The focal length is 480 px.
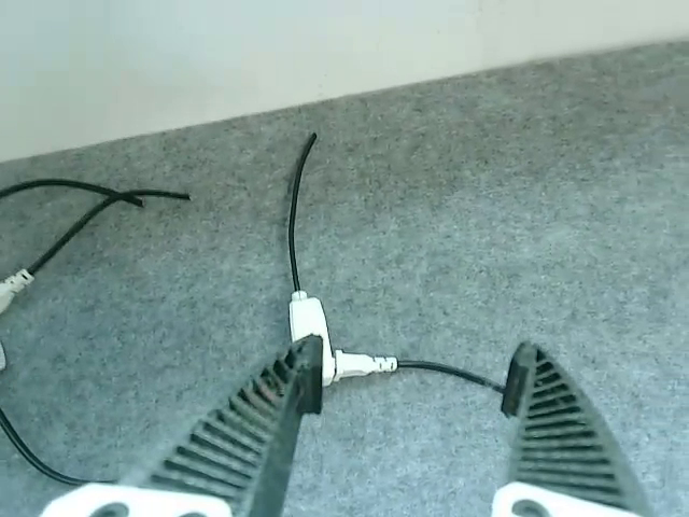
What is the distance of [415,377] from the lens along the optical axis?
30.0 centimetres

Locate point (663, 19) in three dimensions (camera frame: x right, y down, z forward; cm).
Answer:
(24.0, -18.7, 37.7)

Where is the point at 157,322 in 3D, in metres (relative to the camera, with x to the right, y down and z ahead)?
(-0.130, 0.042, 0.319)

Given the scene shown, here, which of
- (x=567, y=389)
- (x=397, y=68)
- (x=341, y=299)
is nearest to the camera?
(x=567, y=389)

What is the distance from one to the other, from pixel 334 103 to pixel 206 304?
181 millimetres

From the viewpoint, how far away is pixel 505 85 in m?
0.378

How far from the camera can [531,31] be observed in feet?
1.192

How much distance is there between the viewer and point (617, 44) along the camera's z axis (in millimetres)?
390

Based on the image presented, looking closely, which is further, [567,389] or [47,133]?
[47,133]

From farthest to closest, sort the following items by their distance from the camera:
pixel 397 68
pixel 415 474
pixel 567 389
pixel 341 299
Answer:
pixel 397 68 > pixel 341 299 > pixel 415 474 > pixel 567 389

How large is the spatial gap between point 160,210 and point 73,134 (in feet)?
0.302

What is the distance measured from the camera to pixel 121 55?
317 mm

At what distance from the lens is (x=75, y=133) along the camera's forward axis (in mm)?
363

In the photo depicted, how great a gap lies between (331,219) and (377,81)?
0.391 feet

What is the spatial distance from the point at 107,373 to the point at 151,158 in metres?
0.158

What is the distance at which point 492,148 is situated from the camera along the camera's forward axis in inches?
14.10

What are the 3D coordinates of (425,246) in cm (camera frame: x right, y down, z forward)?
(4.7, -0.9, 33.2)

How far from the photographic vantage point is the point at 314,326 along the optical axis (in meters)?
0.284

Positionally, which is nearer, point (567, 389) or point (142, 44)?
point (567, 389)

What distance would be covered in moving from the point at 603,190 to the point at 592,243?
1.73 inches

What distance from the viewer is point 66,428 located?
296mm

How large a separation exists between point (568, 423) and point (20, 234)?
38.0cm
